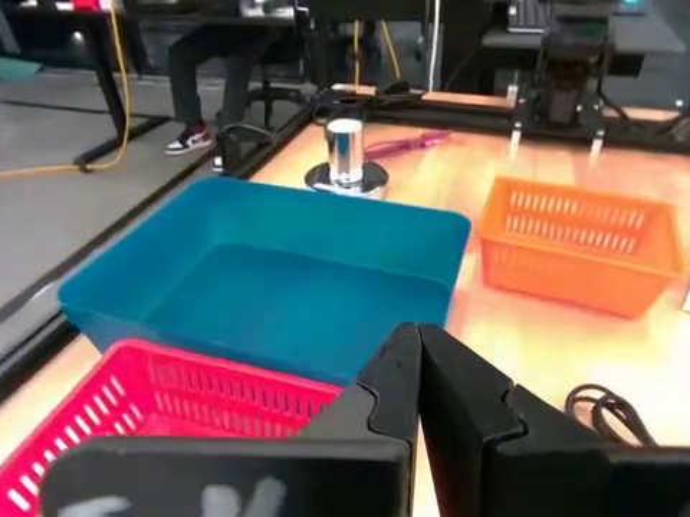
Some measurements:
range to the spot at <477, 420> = 0.062 metres
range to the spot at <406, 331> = 0.099 metres
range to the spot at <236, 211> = 0.444 metres
